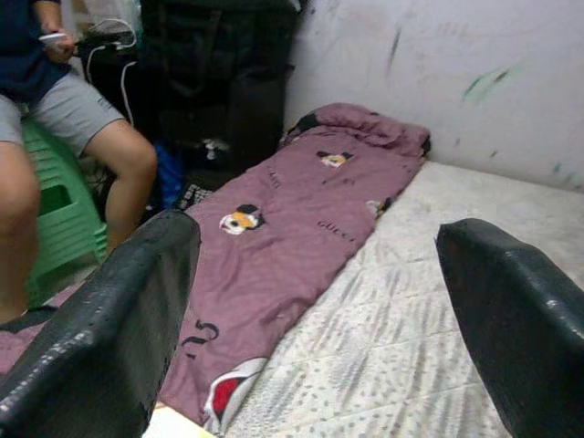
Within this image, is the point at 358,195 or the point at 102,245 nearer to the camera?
the point at 358,195

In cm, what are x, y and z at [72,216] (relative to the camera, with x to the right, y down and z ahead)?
(-66.7, 0.6, 112.8)

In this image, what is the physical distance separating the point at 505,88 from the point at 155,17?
108.5cm

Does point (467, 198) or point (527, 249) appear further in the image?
point (467, 198)

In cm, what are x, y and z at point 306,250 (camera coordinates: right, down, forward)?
(2.9, 7.3, 76.3)

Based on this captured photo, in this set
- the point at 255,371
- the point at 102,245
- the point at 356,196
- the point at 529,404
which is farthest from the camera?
the point at 102,245

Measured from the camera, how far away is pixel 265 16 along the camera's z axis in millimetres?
1051

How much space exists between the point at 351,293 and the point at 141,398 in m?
0.64

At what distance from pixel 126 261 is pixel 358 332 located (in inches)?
22.90

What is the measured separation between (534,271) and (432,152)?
1.34 meters

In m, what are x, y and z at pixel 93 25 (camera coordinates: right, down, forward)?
(-0.745, -0.712, 1.395)

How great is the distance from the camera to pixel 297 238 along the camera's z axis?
2.615ft

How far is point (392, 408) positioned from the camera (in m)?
0.49

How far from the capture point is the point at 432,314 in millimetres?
650

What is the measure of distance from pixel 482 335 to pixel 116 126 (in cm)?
110.8

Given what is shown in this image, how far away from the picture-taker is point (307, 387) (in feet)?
1.68

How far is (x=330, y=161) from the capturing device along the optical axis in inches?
46.22

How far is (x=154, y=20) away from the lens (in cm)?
111.1

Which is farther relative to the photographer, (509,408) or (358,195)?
(358,195)

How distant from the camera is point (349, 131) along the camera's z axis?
132.7 cm

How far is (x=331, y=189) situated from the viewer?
1001 millimetres

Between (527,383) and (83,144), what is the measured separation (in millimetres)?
1149

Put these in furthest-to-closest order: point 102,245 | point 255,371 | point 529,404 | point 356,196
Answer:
point 102,245, point 356,196, point 255,371, point 529,404
